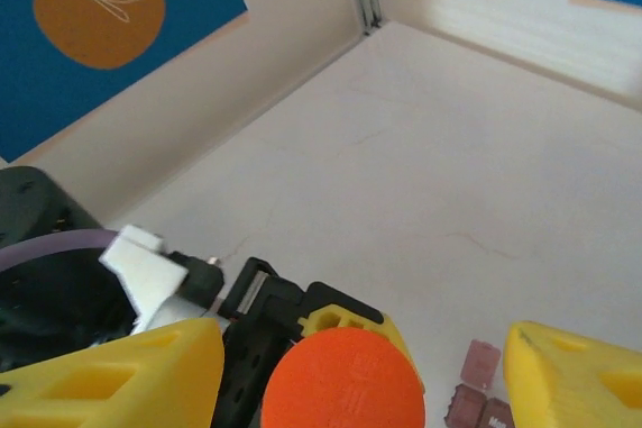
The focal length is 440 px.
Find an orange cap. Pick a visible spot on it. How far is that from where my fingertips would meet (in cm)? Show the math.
Where the fingertips would meet: pixel (363, 340), depth ≈ 9.4 cm
Orange cap: pixel (342, 394), depth ≈ 13.1 cm
Ahead = object depth − fingertip depth = 13.1 − 9.4 = 3.7 cm
Right of the fingertips ≈ -0.6 cm
Down from the fingertips ≈ 3.0 cm
Distance = √(ahead² + right² + down²) = √(3.7² + (-0.6)² + 3.0²) = 4.8 cm
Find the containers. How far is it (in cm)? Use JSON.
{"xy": [477, 408], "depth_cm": 38.1}
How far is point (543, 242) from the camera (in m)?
0.49
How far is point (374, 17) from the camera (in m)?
0.89
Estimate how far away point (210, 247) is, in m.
0.59
